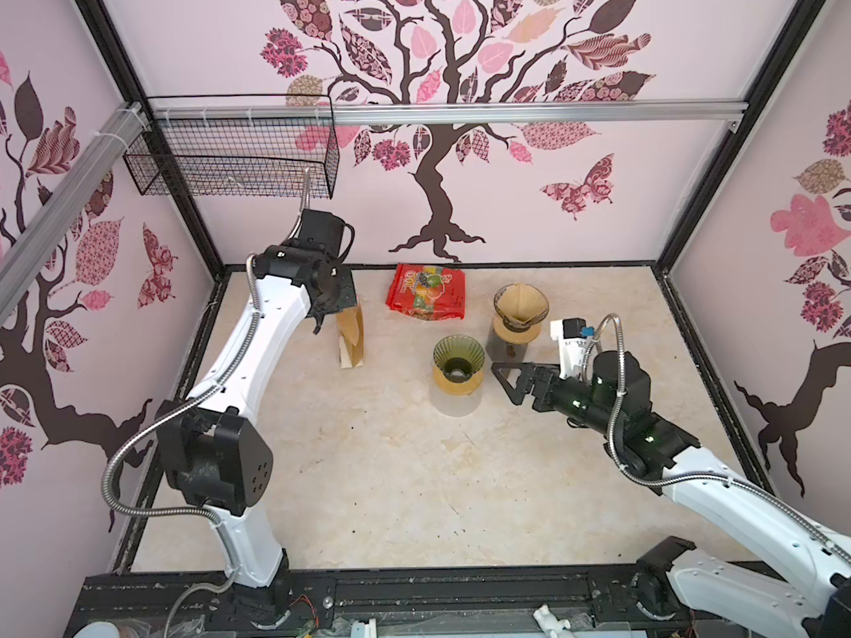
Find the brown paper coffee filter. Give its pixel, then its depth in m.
(521, 302), 0.978 m
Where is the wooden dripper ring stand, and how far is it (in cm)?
(505, 333), 96.7 cm
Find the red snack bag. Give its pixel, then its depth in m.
(421, 291), 1.117 m
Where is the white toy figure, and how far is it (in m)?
(559, 632), 0.704 m
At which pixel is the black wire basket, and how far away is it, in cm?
(213, 147), 96.9 cm
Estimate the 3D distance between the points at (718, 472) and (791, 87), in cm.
77.4
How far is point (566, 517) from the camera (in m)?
0.840
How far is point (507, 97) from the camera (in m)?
0.943
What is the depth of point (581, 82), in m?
0.927
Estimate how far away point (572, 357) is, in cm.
71.2
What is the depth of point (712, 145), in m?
1.038
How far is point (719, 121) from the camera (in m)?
1.002
